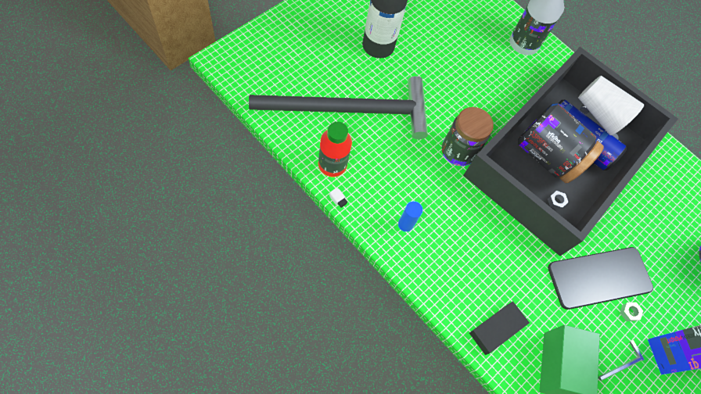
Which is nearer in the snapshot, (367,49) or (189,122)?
(367,49)

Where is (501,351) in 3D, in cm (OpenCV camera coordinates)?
(22.1, 22.7, 81.5)

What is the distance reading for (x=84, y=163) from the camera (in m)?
1.594

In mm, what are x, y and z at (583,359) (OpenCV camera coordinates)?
(315, 220, 753)

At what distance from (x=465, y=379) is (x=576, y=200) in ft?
2.371

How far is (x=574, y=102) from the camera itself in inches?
39.40

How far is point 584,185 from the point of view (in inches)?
36.82

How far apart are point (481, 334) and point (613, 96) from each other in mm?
430

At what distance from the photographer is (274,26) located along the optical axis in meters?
1.005

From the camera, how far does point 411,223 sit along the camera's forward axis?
838 millimetres

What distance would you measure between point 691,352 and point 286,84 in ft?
2.400

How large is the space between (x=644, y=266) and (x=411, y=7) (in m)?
0.611

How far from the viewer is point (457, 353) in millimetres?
819

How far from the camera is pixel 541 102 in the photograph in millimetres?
994

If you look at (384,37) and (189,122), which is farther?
(189,122)

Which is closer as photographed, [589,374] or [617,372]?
[589,374]

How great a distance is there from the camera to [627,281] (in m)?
0.869
